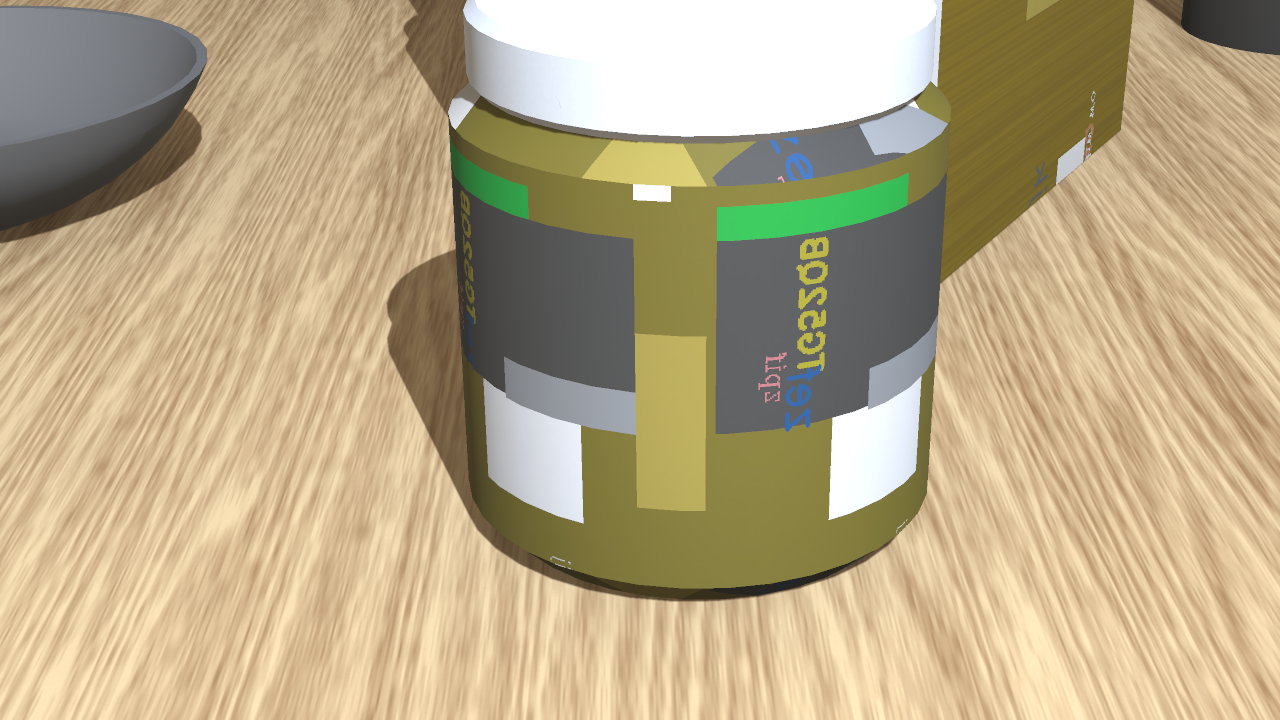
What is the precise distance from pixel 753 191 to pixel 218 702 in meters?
0.12

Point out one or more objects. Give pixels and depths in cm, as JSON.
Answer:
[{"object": "jar", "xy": [699, 283], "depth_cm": 29.1}]

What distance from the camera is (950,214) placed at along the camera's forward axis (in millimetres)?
447

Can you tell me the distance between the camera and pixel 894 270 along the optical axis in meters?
0.30

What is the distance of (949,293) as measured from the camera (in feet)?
1.47

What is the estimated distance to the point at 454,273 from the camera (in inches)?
18.22

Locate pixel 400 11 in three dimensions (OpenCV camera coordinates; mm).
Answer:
(-93, -135, 710)

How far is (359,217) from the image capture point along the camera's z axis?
1.643 feet

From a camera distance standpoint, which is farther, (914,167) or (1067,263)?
(1067,263)

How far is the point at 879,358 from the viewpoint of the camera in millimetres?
309

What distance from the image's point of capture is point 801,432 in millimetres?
305

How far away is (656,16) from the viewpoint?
30.0 centimetres

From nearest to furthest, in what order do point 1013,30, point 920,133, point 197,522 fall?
point 920,133, point 197,522, point 1013,30

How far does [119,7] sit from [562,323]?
1.577 ft

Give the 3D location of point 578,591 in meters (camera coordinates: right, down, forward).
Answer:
(-0.011, 0.041, 0.325)

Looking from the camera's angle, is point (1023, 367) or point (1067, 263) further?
point (1067, 263)

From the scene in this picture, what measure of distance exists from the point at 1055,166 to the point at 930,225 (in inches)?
8.43

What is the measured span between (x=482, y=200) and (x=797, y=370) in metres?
0.06
